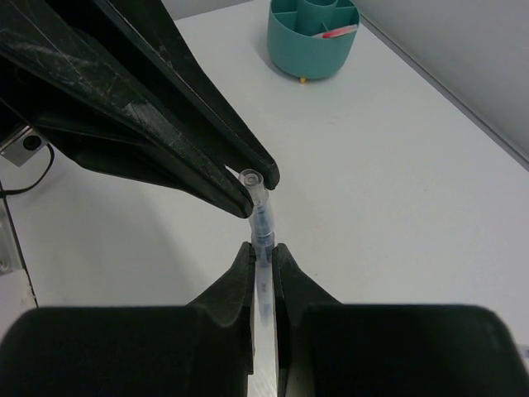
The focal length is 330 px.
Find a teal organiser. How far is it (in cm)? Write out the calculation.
Location: (303, 55)
Endpoints: (267, 39), (353, 39)
Span in pixels = 353 − 267 = 86 px
Actual span ≈ 14.0 cm
Depth = focal length × actual span ÷ span in pixels = 330 × 14.0 ÷ 86 = 53.7 cm
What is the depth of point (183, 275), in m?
0.384
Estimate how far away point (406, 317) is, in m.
0.034
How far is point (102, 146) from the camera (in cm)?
12.5
